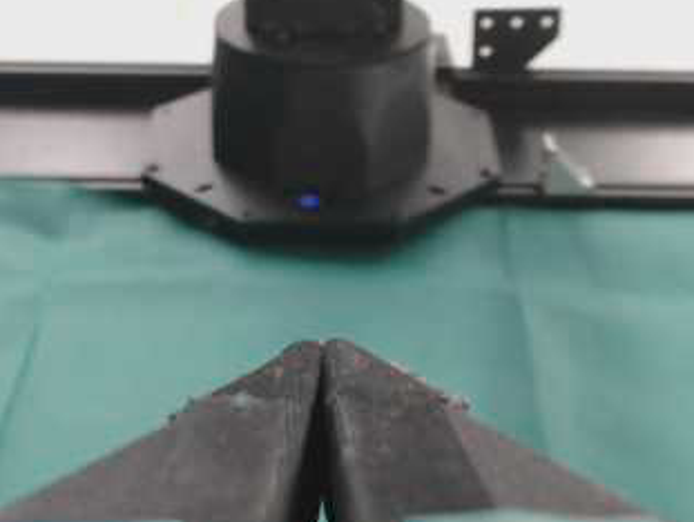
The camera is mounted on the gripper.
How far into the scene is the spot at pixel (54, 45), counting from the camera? About 262.7 cm.
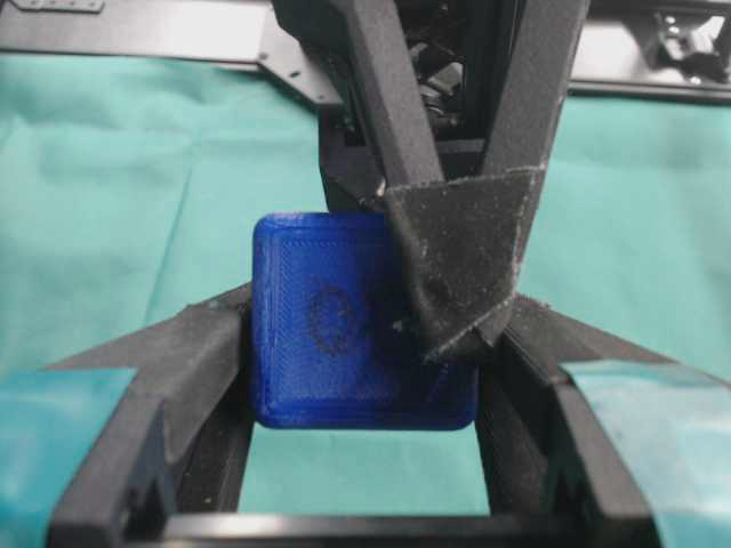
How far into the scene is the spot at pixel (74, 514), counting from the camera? About 8.3 cm.
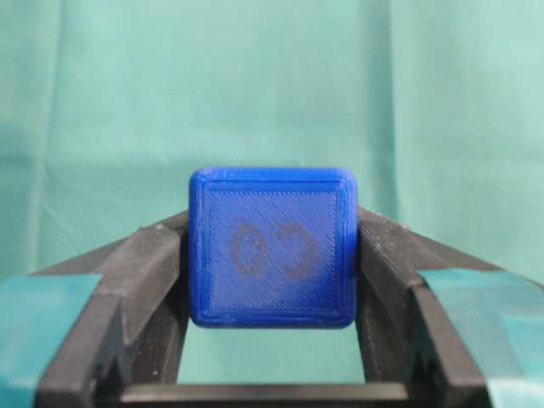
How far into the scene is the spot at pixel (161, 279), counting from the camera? About 11.9 cm.
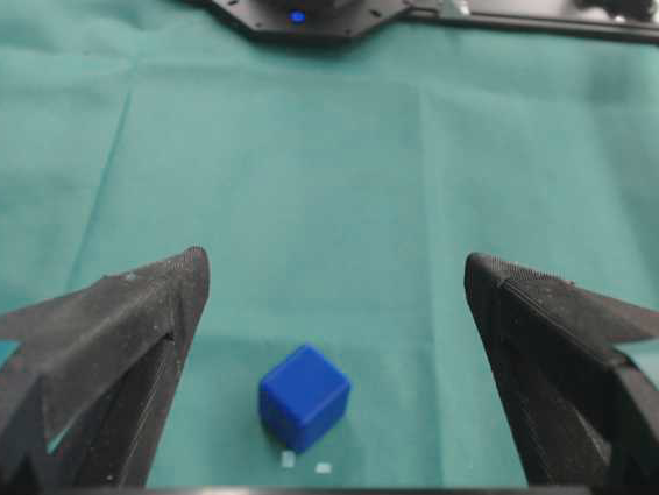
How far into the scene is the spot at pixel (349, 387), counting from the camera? About 40.6 cm.
